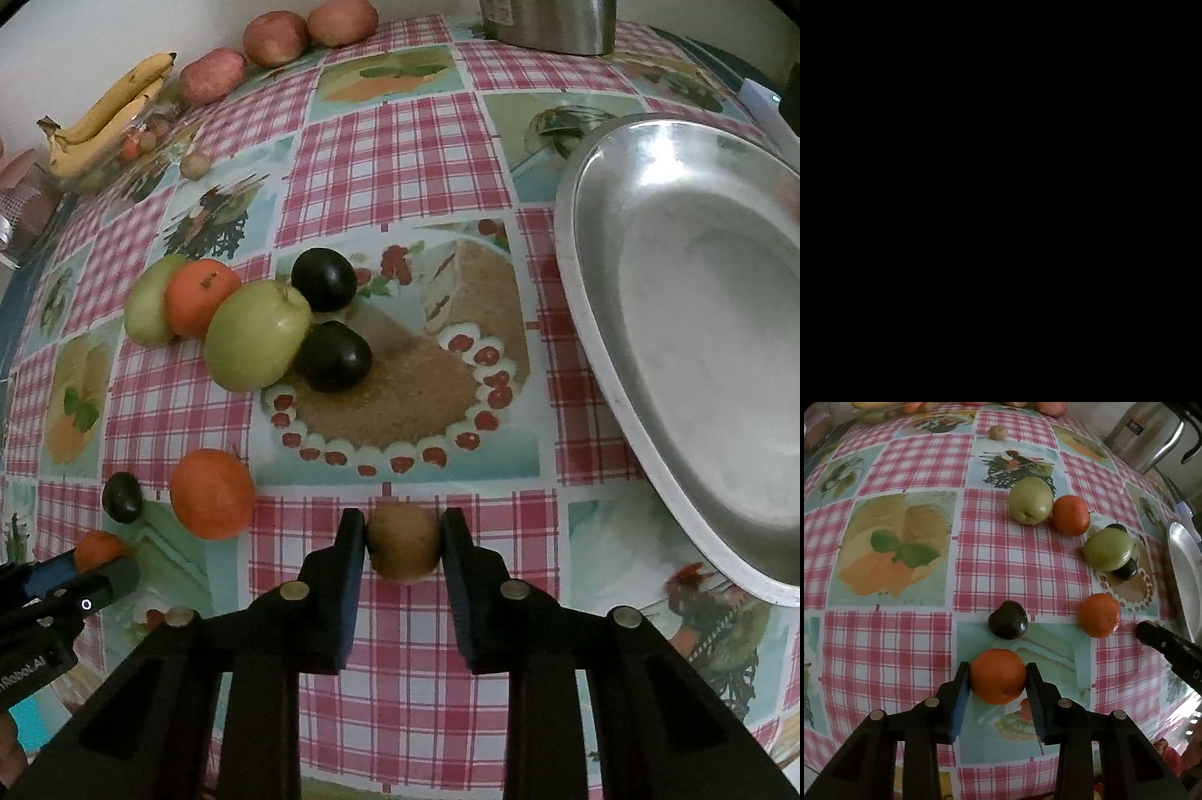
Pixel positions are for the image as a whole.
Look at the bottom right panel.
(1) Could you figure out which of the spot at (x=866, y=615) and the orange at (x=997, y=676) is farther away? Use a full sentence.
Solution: When the spot at (x=866, y=615) and the orange at (x=997, y=676) are compared by camera distance, the farther is the spot at (x=866, y=615).
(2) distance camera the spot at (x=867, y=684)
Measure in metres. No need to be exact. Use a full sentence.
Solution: The distance between the lens and the spot at (x=867, y=684) is 0.11 m.
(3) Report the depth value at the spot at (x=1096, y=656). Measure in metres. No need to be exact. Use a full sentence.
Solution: The range from the camera to the spot at (x=1096, y=656) is 0.15 m.
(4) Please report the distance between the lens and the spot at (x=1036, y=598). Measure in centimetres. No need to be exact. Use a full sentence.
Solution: The distance between the lens and the spot at (x=1036, y=598) is 15 cm.
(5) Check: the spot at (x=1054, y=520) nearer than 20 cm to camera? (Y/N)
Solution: Y.
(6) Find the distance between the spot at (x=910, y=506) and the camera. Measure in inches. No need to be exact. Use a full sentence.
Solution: Relative to the camera, the spot at (x=910, y=506) sits at a depth of 6 in.
